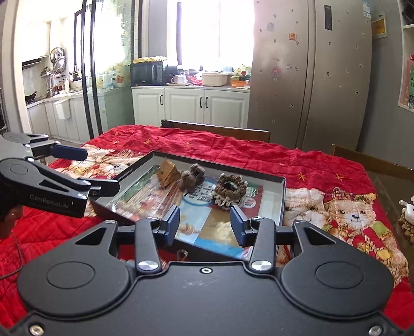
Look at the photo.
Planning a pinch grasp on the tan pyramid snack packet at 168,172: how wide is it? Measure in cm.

4.4

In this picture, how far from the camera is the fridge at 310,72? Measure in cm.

108.7

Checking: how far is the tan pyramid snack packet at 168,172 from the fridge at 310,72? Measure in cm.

124.3

